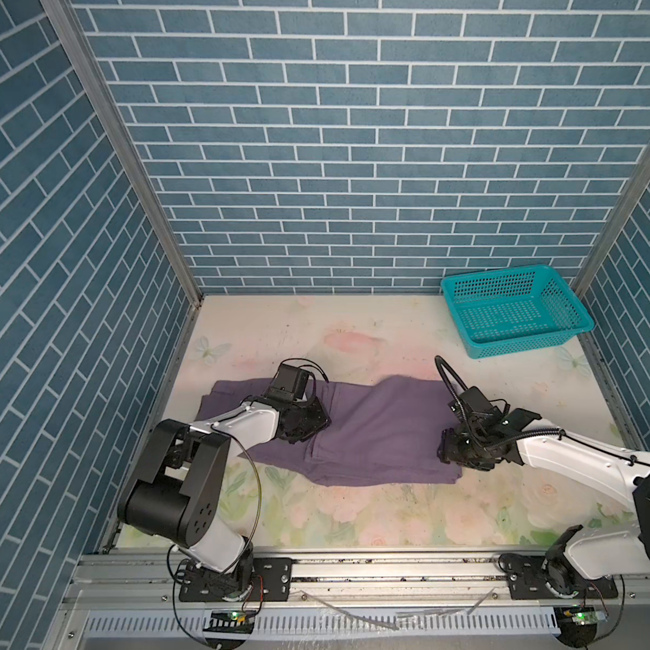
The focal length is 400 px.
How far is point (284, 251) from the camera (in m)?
1.144
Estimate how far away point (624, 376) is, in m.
1.050
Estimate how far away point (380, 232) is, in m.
1.090
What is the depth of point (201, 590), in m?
0.738
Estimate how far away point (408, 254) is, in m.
1.153
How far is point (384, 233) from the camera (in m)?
1.099
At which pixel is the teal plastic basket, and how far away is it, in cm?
(499, 311), 119.9 cm
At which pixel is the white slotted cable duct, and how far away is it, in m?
(487, 621), 0.713 m
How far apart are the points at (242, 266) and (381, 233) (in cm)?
42.9
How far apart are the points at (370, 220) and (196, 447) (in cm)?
74.2
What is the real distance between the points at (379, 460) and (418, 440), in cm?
10.0
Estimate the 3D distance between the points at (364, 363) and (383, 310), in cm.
21.8
